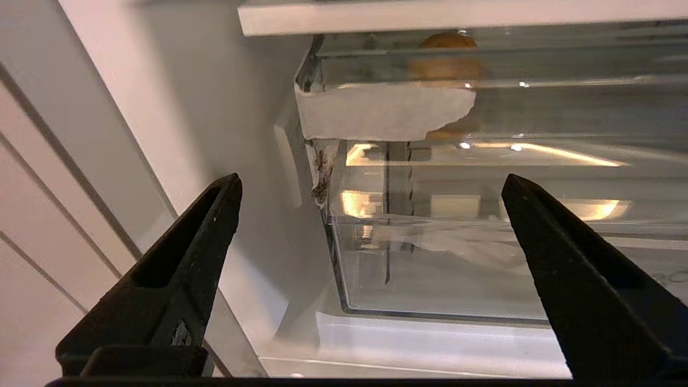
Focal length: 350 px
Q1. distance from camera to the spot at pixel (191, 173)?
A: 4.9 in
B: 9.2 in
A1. A

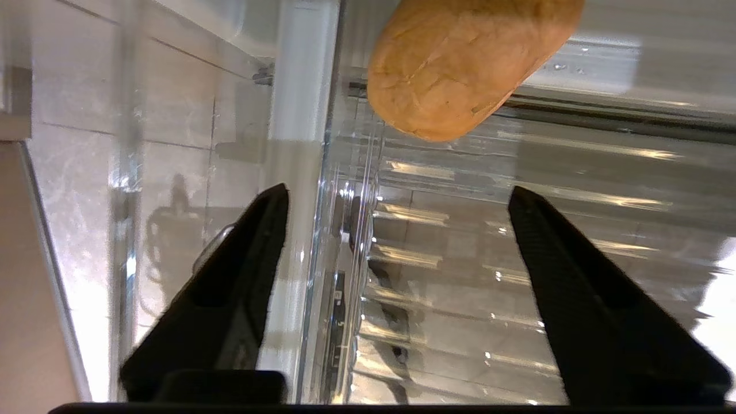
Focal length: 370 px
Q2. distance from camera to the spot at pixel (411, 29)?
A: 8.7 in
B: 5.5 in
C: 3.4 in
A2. B

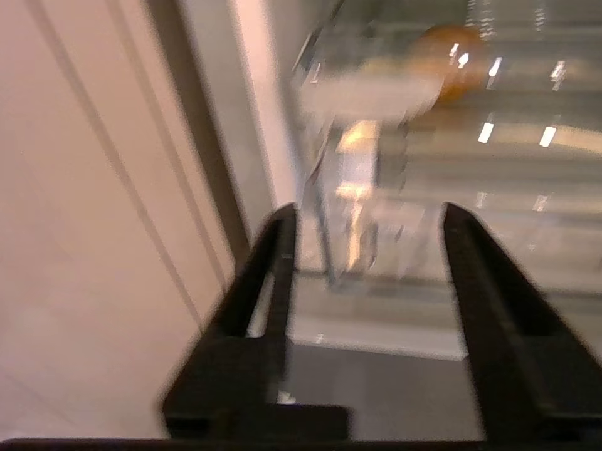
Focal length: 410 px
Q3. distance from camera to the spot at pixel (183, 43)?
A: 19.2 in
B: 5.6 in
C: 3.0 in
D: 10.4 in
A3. D

